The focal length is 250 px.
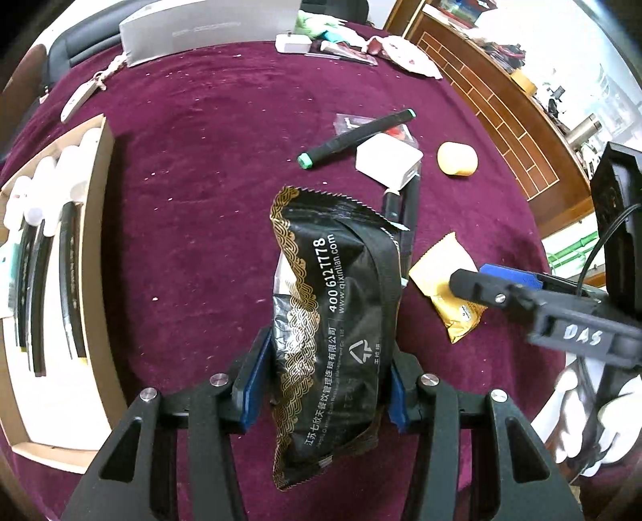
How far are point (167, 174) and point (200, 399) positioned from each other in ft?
0.627

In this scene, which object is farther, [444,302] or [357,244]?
[444,302]

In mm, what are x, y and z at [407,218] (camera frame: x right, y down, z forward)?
(72, -44, 196)

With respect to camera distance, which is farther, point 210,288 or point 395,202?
point 395,202

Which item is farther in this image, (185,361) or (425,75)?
(425,75)

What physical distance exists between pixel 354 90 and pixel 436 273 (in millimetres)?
260

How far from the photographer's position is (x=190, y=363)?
13.9cm

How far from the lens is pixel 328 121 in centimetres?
23.0

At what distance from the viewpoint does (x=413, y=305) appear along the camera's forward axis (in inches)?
7.44

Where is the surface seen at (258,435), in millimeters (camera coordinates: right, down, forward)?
(-43, 111, 136)

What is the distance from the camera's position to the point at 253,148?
0.649ft

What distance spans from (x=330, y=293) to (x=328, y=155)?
0.159 m

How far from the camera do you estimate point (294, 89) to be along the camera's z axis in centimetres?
23.7

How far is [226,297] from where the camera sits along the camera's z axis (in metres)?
0.158

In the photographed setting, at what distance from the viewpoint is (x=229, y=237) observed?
17.0 centimetres

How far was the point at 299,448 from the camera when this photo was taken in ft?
0.263

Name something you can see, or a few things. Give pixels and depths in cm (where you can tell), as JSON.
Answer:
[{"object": "grey box", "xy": [209, 28]}, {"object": "cardboard tray", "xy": [95, 249]}, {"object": "green-capped marker", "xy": [353, 136], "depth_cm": 20.1}, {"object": "black snack packet", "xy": [337, 304], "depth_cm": 8.3}]

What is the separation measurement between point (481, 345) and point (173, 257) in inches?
10.91
